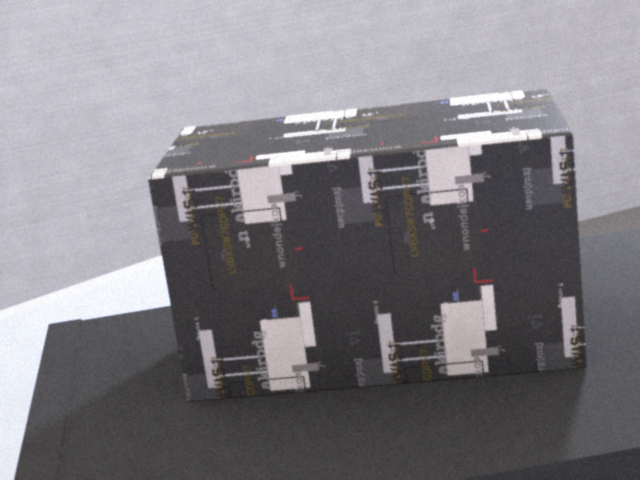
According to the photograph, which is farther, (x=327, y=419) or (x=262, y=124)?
(x=262, y=124)

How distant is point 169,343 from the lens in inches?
16.92

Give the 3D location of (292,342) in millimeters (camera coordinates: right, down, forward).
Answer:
(-9, 32, 372)

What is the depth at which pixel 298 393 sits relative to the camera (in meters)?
0.379

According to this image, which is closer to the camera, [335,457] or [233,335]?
[335,457]

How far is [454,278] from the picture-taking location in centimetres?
36.2

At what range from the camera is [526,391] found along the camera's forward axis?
361 mm

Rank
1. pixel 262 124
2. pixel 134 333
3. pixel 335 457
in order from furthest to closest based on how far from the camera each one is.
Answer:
1. pixel 134 333
2. pixel 262 124
3. pixel 335 457

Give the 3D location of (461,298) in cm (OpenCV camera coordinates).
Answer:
(4.3, 1.8, 36.4)

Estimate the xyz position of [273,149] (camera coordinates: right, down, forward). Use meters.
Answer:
(-0.014, -0.028, 0.369)

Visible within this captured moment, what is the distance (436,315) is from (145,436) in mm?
95

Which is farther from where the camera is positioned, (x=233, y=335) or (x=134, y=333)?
(x=134, y=333)

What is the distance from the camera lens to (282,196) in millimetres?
357

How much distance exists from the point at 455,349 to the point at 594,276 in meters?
0.093

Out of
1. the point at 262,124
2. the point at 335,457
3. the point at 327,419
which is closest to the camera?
the point at 335,457

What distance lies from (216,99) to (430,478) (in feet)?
10.182

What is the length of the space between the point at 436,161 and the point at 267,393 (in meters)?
0.092

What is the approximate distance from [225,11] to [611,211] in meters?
1.481

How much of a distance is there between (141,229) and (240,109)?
439 millimetres

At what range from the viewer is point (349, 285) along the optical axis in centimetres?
36.5

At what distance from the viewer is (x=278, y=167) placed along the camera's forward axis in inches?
13.94

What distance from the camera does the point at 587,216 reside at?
3.936 metres

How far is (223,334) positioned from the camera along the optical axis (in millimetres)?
373
